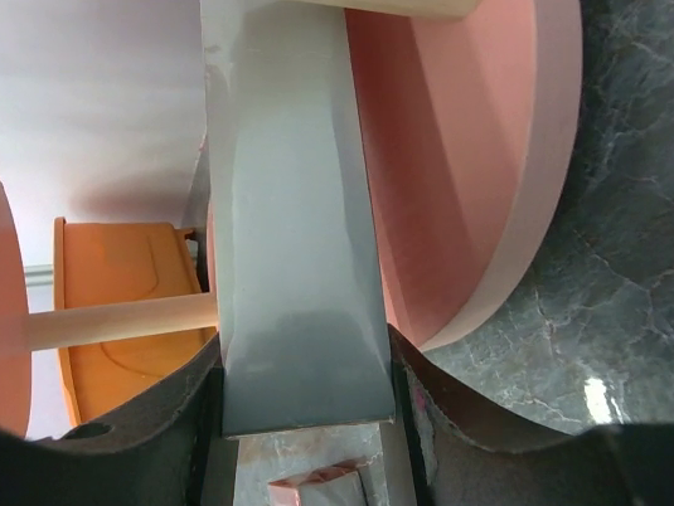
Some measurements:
Of the surface at <620, 272> and the surface at <478, 441>, which has the smaller depth? Answer: the surface at <478, 441>
Figure out whether the surface at <221, 188> or the surface at <83, 22> is nearer the camera. Answer: the surface at <221, 188>
Which of these two is further from the camera: the surface at <493, 388>, the surface at <592, 244>? Answer: the surface at <493, 388>
What's the range from the camera to the surface at <260, 207>? Answer: 117 millimetres
